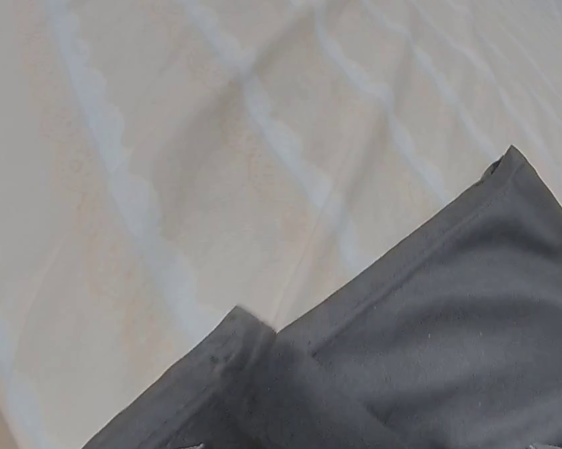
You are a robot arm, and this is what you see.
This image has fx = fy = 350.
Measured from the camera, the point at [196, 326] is 12.6 cm away.
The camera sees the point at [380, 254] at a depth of 16.0 cm.
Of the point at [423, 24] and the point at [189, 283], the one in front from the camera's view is the point at [189, 283].
